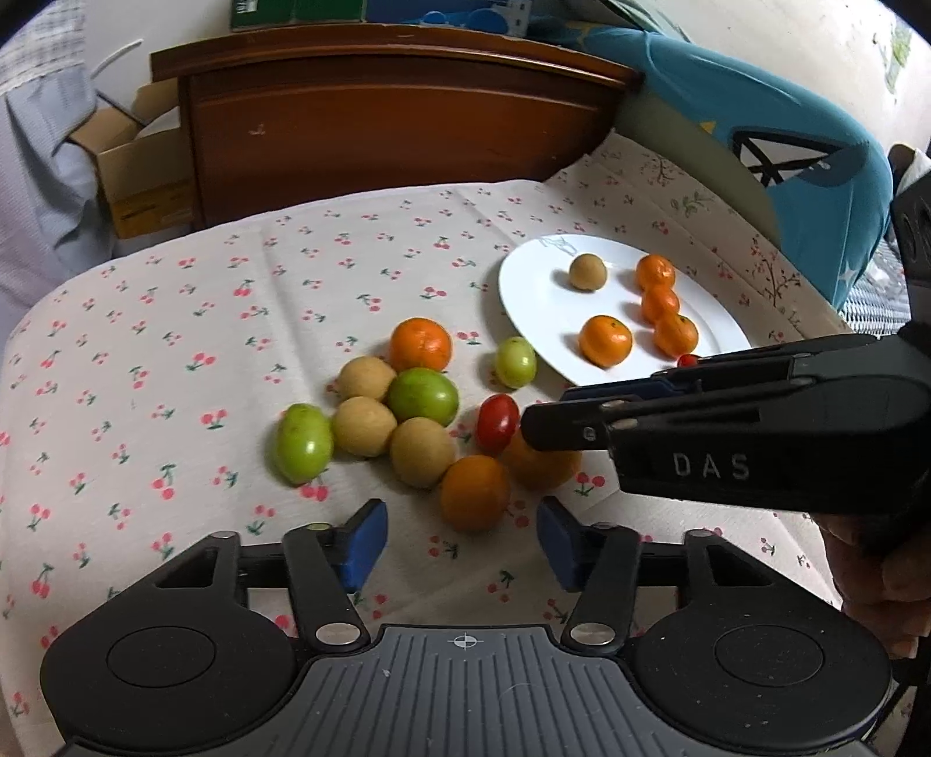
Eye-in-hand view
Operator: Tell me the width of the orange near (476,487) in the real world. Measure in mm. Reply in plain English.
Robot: Side to side, the width of the orange near (476,487) is about 28 mm.
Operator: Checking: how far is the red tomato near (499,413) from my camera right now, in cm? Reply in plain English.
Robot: The red tomato near (499,413) sits 20.7 cm from the camera.
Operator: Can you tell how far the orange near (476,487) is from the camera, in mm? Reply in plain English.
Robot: The range from the camera to the orange near (476,487) is 168 mm.
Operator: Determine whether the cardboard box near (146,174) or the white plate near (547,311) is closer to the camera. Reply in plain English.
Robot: Weighing the cardboard box near (146,174) against the white plate near (547,311) for camera distance, the nearer is the white plate.
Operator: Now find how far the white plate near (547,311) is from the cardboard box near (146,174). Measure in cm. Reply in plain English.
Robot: Measured in 3D, the distance from the cardboard box near (146,174) to the white plate near (547,311) is 49.6 cm.
